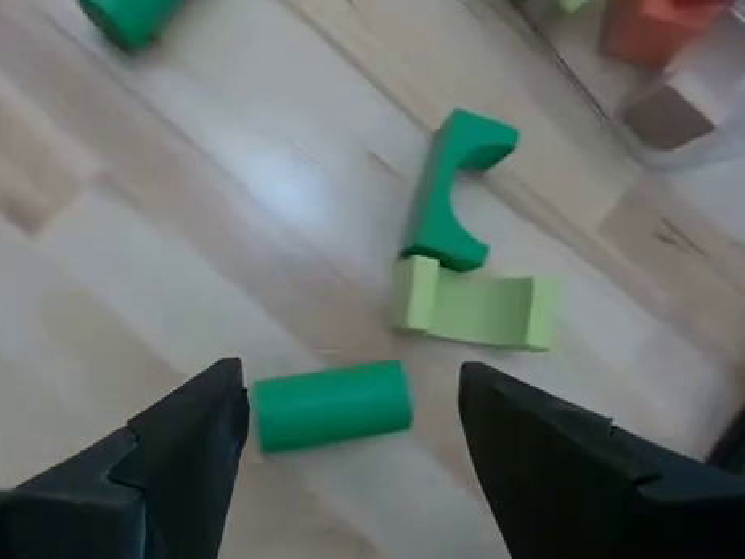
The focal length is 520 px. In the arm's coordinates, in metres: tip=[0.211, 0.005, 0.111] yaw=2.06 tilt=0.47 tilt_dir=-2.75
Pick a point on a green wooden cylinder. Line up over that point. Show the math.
Green wooden cylinder: at (331, 407)
Going straight down, the gripper lands at: (324, 367)
Offset right in the image ~ 0.002 m
Offset up in the image ~ -0.015 m
Image right, in the arm's axes = (cos(yaw), sin(yaw)) = (cos(2.06), sin(2.06)) = (-0.470, 0.883)
Image up, in the arm's axes = (-sin(yaw), cos(yaw)) = (-0.883, -0.470)
Move = offset right * image right + offset up * image up = 0.002 * (-0.470, 0.883) + (-0.015) * (-0.883, -0.470) = (0.012, 0.009) m
New position = tip + move = (0.211, 0.005) + (0.012, 0.009) = (0.223, 0.014) m
Length of the move = sqrt(0.012**2 + 0.009**2) = 0.015 m
Lined up before moving (within 0.02 m)? 0.015 < 0.02, so yes
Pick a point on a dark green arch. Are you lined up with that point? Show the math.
Dark green arch: at (439, 196)
Going straight down, the gripper lands at: (324, 367)
Offset right in the image ~ 0.046 m
Offset up in the image ~ 0.069 m
Image right, in the arm's axes = (cos(yaw), sin(yaw)) = (cos(2.06), sin(2.06)) = (-0.470, 0.883)
Image up, in the arm's axes = (-sin(yaw), cos(yaw)) = (-0.883, -0.470)
Move = offset right * image right + offset up * image up = 0.046 * (-0.470, 0.883) + 0.069 * (-0.883, -0.470) = (-0.083, 0.008) m
New position = tip + move = (0.211, 0.005) + (-0.083, 0.008) = (0.128, 0.013) m
Length of the move = sqrt((-0.083)**2 + 0.008**2) = 0.083 m
Lined up (within 0.02 m)? 0.083 >= 0.02, so no
